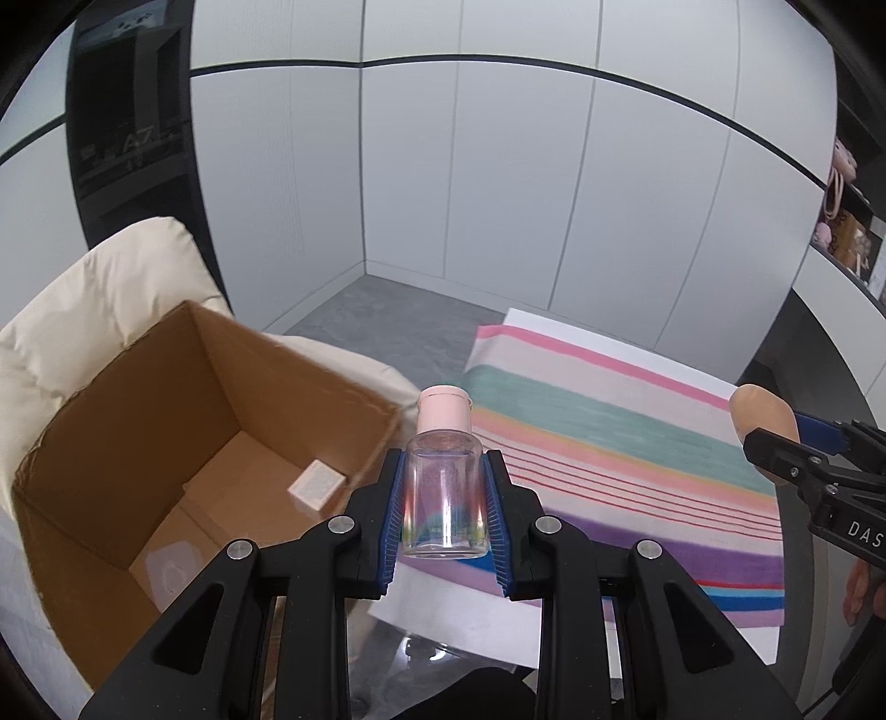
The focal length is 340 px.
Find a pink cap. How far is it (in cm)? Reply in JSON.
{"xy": [444, 406], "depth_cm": 12.1}
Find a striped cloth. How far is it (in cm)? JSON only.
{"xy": [626, 451], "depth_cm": 39.5}
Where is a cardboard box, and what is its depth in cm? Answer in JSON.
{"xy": [180, 451], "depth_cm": 31.9}
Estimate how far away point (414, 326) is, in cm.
132.2
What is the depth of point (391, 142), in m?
1.123
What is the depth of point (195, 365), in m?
0.313
